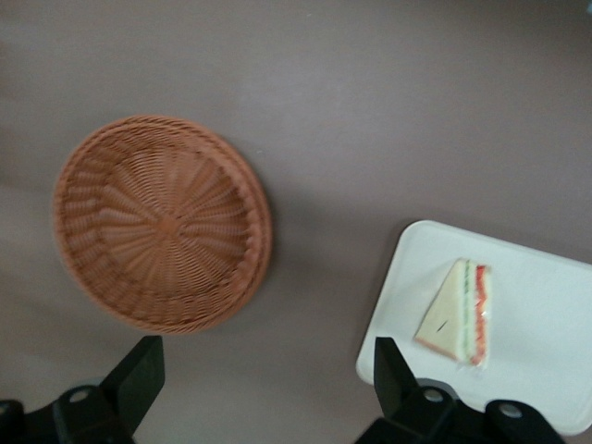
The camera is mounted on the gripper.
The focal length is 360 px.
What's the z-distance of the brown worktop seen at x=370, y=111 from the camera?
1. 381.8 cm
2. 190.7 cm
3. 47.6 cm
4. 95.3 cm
3

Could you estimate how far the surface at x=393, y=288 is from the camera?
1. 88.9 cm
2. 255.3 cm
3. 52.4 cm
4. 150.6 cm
3

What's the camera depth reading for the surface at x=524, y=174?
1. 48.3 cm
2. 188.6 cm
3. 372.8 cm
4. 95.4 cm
1

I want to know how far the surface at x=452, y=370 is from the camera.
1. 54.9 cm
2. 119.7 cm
1

